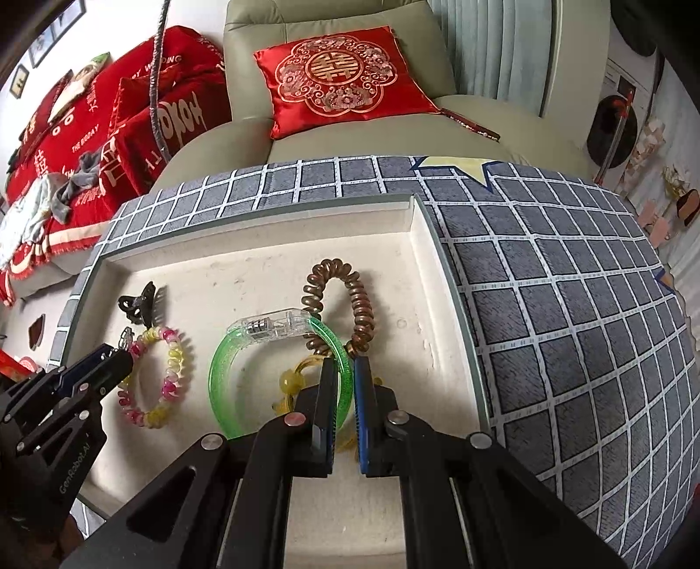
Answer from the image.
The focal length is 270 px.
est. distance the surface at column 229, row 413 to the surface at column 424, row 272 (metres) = 0.145
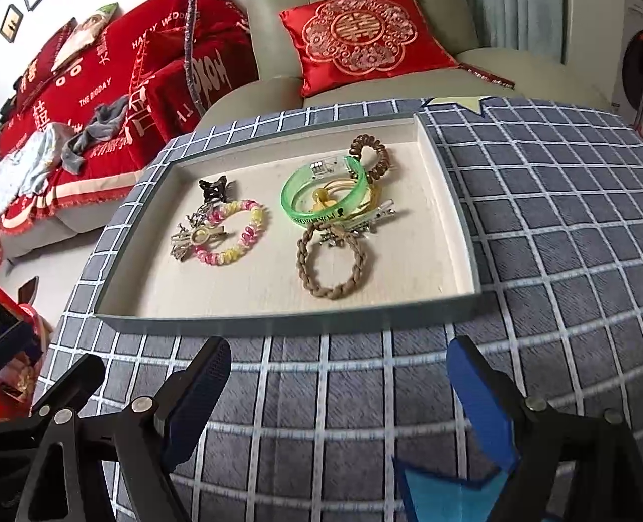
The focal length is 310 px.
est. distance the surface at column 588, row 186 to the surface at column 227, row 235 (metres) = 0.352
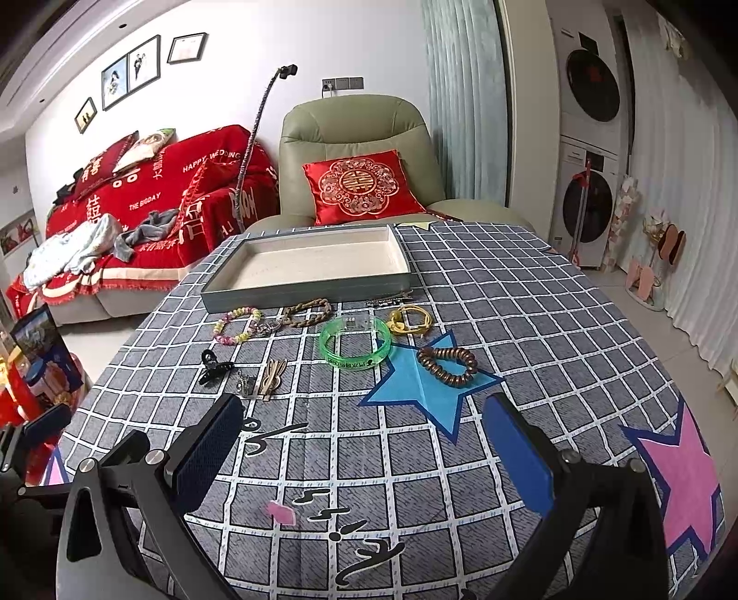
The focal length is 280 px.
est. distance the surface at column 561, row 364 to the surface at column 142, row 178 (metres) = 2.198
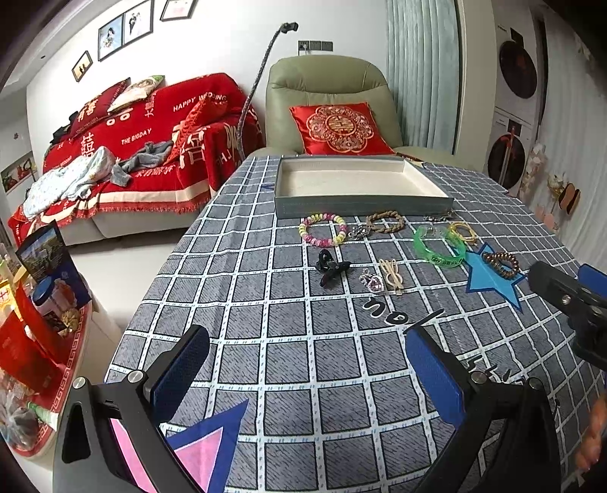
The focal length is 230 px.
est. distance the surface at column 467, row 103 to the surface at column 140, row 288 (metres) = 1.959
